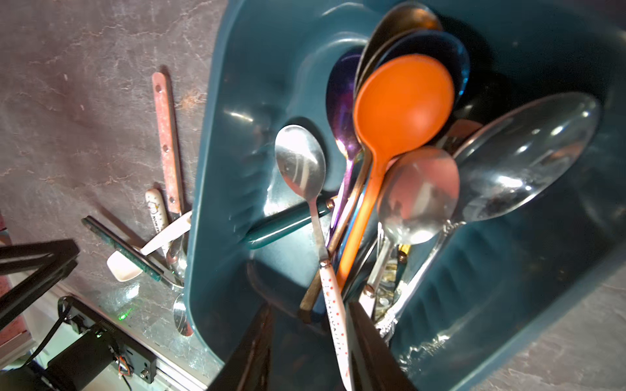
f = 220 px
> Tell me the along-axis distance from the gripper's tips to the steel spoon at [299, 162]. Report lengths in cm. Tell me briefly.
Roughly 8.6 centimeters ahead of the tips.
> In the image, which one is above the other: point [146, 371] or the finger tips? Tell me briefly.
In the image, the finger tips are above point [146, 371].
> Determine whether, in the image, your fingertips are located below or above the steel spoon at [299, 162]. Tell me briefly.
The fingertips appear below the steel spoon at [299, 162] in the image.
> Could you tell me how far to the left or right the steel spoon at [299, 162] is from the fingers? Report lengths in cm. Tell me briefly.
Roughly 0.8 centimeters to the left.
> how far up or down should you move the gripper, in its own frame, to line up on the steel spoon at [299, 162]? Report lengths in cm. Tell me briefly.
The gripper should go 3.5 centimeters up.
